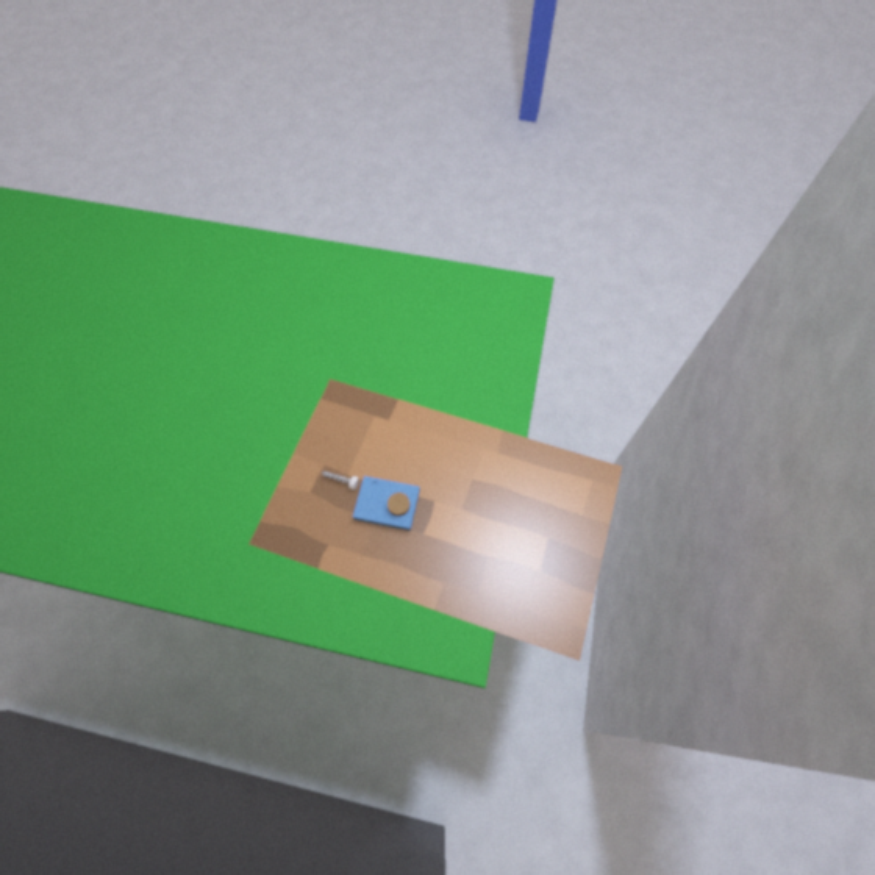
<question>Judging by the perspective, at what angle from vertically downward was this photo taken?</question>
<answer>26 degrees.</answer>
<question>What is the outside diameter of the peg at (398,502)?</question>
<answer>3.4 centimetres.</answer>
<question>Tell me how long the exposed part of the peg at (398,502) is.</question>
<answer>1.4 centimetres.</answer>
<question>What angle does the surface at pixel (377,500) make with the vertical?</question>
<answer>90 degrees.</answer>
